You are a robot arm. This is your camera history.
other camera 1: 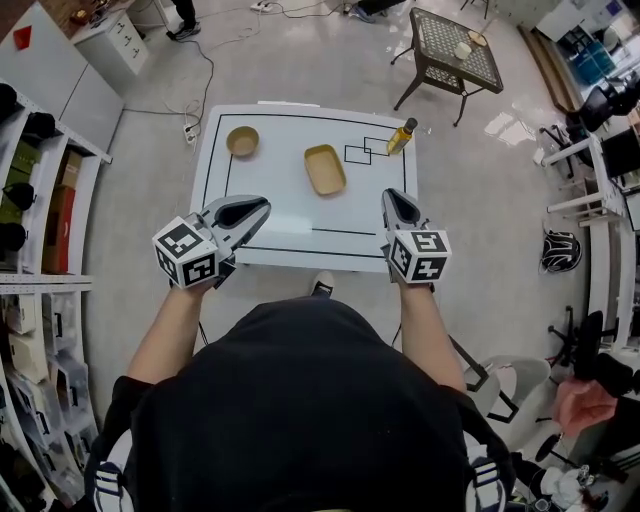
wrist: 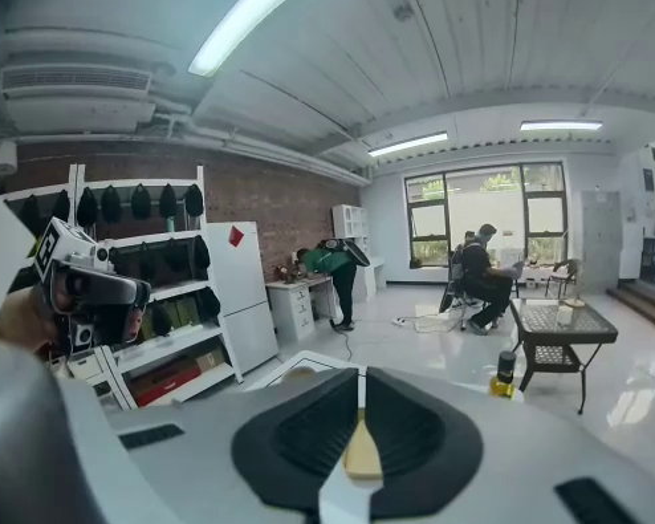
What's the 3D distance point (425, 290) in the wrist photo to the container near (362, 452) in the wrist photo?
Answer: Roughly 397 cm.
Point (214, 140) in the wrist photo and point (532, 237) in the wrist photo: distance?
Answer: 535 cm or so.
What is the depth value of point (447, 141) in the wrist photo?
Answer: The depth is 293 cm.
